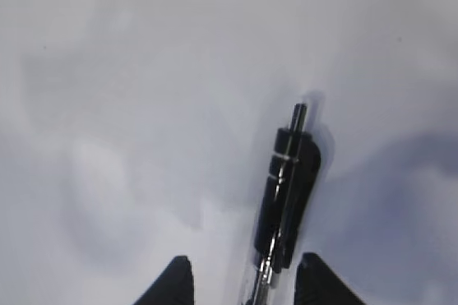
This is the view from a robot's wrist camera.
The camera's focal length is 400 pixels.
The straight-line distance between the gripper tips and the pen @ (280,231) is 2.2 centimetres.
